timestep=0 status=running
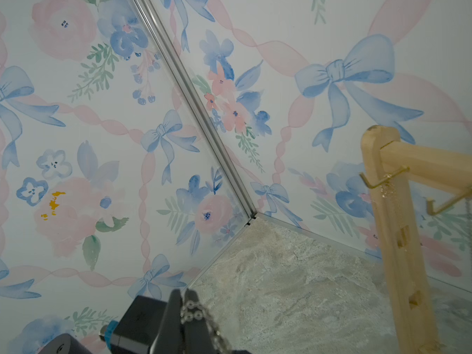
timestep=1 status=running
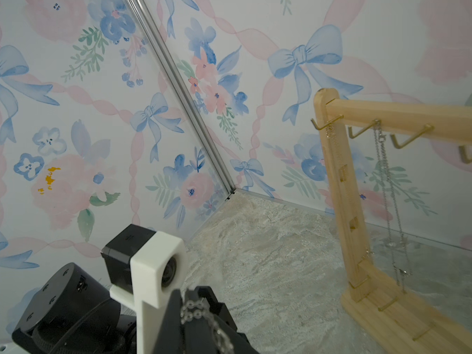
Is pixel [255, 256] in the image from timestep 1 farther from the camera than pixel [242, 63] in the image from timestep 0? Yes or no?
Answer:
Yes.
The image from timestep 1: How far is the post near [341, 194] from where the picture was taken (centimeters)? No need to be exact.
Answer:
36 cm.
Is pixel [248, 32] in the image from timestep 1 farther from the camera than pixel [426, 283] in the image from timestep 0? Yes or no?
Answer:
Yes.
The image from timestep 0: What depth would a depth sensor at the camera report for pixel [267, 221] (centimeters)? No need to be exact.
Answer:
78 cm.
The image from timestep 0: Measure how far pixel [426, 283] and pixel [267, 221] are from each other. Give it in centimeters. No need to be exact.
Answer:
49 cm.
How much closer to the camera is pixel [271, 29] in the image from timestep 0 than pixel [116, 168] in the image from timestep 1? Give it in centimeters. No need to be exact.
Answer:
22 cm.
